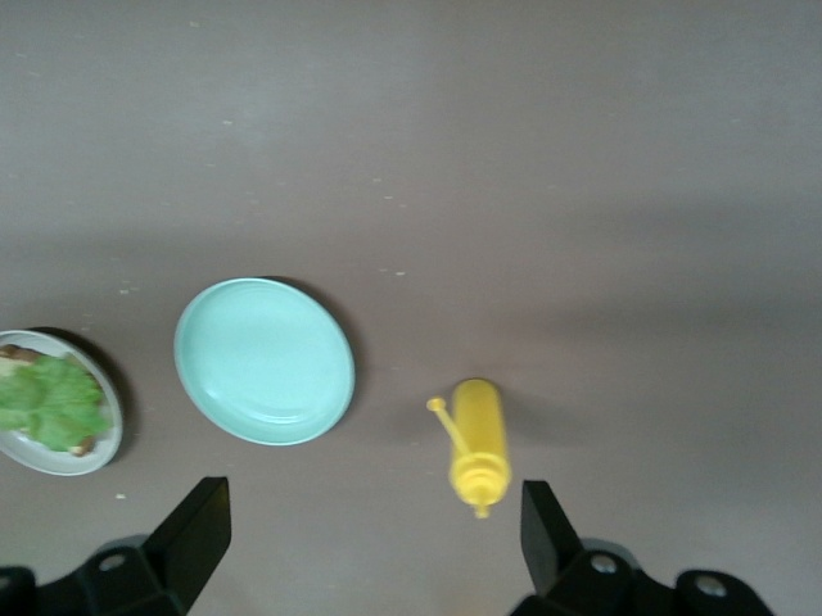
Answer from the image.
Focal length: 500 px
What is the depth gap between the gripper fingertips and the yellow bottle seen at (x=480, y=469), along the approach direction only? Use centimeters. Number only. 22.3
How far in the gripper's pointing direction does the plate seen at (x=263, y=359) lie beyond the fingertips? Use centimeters. Number only. 39.3
For alignment with the plate seen at (x=263, y=359), what lateral step should the arm take? Use centimeters. 15.4 left
How far should the hand move laterally to line up with the yellow bottle seen at (x=480, y=469)? Use centimeters. 6.6 right
